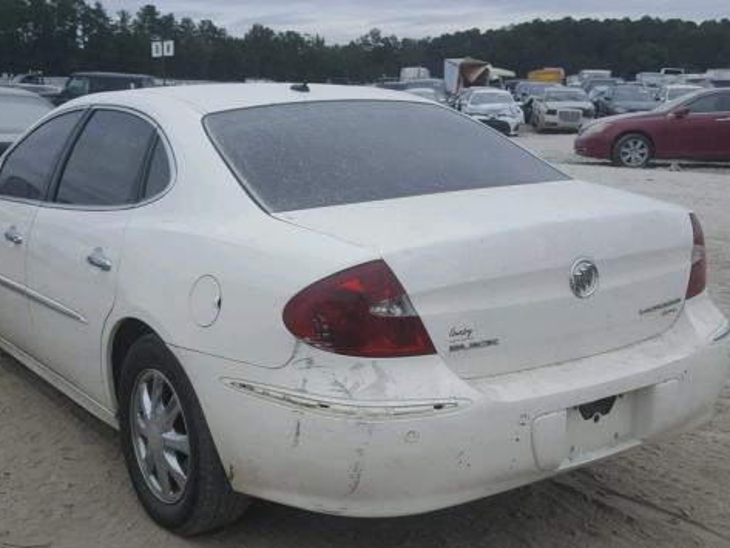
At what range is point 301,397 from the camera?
267 centimetres

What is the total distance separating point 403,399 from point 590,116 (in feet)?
103

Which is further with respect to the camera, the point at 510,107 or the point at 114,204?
the point at 510,107

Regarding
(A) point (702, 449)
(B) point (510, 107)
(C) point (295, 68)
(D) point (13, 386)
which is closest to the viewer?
(A) point (702, 449)

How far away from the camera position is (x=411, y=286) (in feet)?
8.81

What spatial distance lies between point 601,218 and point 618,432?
0.69m

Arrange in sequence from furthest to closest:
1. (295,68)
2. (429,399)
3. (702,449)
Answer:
(295,68) > (702,449) > (429,399)

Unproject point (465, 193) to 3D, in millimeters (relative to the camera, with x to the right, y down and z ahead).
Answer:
(346, -278, 3303)

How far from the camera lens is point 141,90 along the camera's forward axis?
13.3 ft

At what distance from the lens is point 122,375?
3.40 meters

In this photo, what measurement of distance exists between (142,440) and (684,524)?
1949 mm

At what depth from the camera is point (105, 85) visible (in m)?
23.4

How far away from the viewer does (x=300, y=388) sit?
8.76 ft

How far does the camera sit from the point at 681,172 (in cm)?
1559

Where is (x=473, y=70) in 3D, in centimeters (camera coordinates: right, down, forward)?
(636, -1201, 5608)

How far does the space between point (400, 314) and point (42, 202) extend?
2.15 m

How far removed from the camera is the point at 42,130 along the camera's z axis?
14.9 feet

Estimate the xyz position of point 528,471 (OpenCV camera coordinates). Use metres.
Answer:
(0.48, 0.58, 2.83)

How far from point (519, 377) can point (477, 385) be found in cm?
16

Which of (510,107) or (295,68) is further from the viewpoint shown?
(295,68)

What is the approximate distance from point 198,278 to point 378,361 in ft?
2.26

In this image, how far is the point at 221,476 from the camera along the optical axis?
3.05m

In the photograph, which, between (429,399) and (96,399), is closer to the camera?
(429,399)
